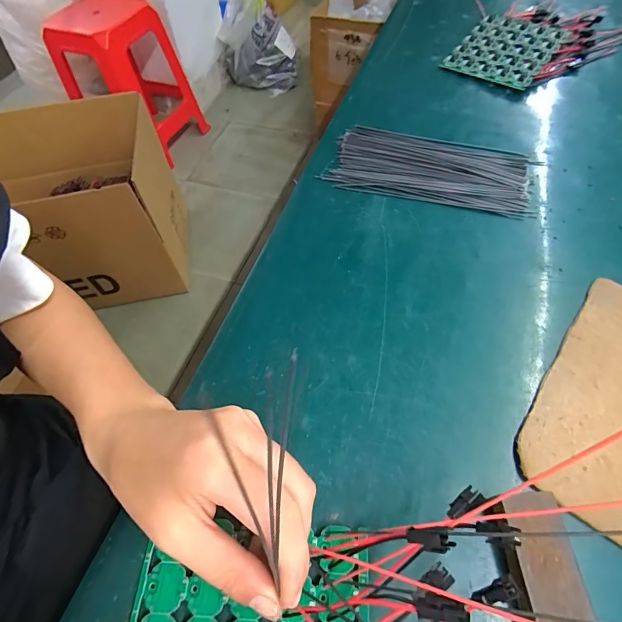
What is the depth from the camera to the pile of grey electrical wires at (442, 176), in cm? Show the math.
Opposite edges: (319, 176), (534, 213)
Actual size across the line of sight: about 20.9 cm
Apparent size = sqrt((534 - 319)^2 + (213 - 176)^2) = 218 px
Focal length: about 390 px
Distance = focal length * actual size / apparent size = 390 * 20.9 / 218 = 37.4 cm
